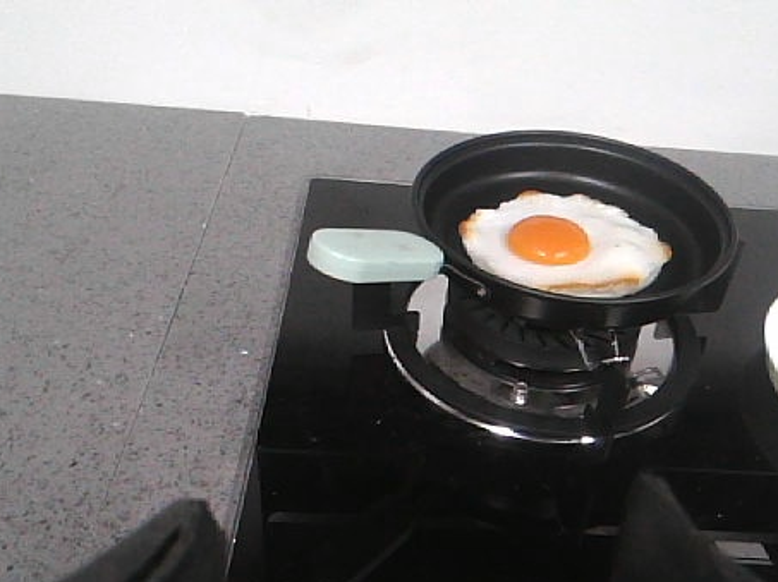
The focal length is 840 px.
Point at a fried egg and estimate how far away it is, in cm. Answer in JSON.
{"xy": [574, 244], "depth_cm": 42.1}
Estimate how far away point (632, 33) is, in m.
0.633
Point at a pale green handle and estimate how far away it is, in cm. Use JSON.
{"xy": [358, 256], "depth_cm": 32.8}
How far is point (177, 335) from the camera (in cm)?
46.4
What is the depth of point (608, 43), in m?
0.639
